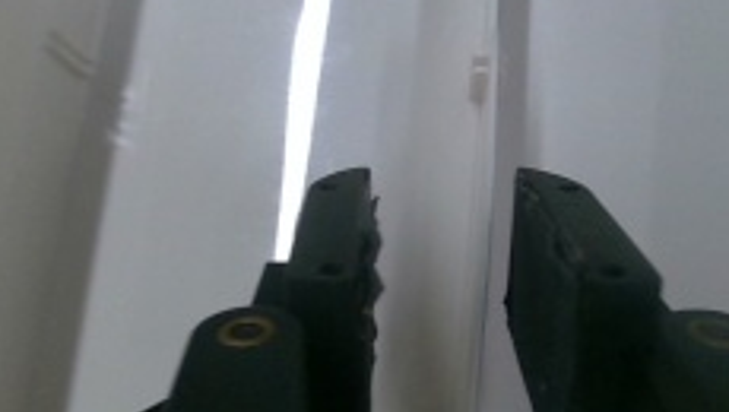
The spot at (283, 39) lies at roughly twenty-three centimetres from the camera.
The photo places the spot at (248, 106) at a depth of twenty-three centimetres.
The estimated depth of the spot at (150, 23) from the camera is twenty-four centimetres.
